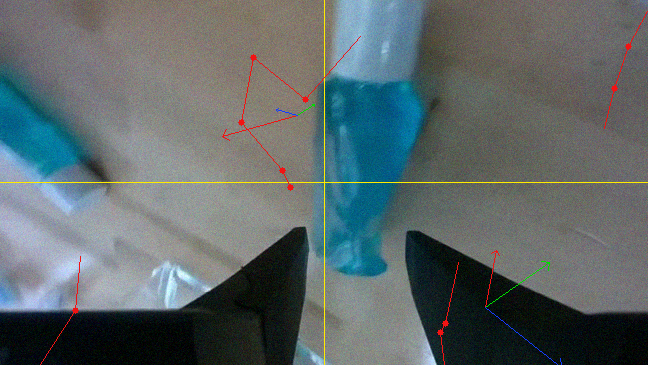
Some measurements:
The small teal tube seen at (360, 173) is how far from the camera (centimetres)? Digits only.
9.6
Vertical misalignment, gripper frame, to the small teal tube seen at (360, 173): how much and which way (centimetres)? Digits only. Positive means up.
2.6
